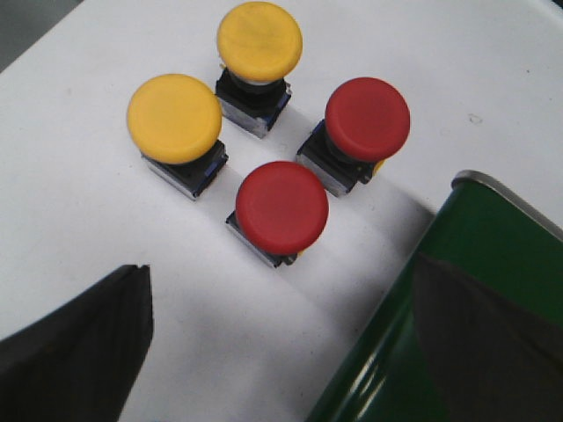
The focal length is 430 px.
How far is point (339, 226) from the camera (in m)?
0.253
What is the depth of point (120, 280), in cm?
9.6
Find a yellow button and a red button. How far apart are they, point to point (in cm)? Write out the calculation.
Yellow button: pixel (174, 112), depth: about 17.7 cm
Red button: pixel (282, 202), depth: about 17.4 cm
Difference across the image: about 5.8 cm
Depth difference = 17.7 - 17.4 = 0.3 cm
Distance = sqrt(difference across the image^2 + depth difference^2) = sqrt(5.8^2 + 0.3^2) = 5.8 cm
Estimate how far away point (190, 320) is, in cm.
23.0
